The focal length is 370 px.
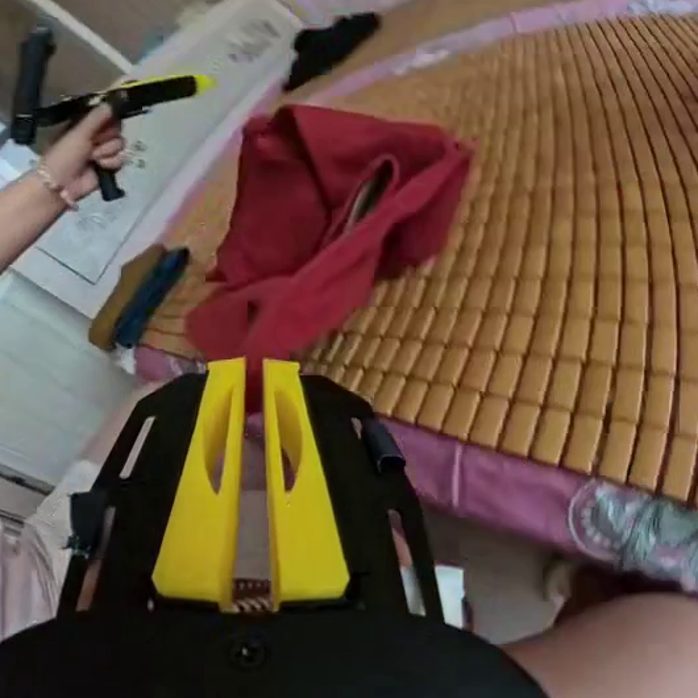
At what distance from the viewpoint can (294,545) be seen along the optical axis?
6.3cm

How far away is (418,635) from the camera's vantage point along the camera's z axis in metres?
0.047

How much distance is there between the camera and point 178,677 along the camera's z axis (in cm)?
3.4

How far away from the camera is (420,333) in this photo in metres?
0.280

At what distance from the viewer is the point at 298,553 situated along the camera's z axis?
0.203ft

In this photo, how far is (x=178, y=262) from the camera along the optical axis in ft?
2.077

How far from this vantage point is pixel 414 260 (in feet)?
1.001

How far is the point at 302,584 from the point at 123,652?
0.032 meters

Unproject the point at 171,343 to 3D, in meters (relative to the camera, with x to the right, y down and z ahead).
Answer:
(-0.262, -0.010, 0.505)

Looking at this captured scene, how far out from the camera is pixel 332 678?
40mm

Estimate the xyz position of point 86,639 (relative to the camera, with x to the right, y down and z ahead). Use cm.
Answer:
(-3.6, 4.4, 3.4)

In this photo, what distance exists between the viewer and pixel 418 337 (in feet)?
0.921

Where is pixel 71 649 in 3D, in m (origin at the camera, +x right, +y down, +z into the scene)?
(-0.037, 0.045, 0.032)
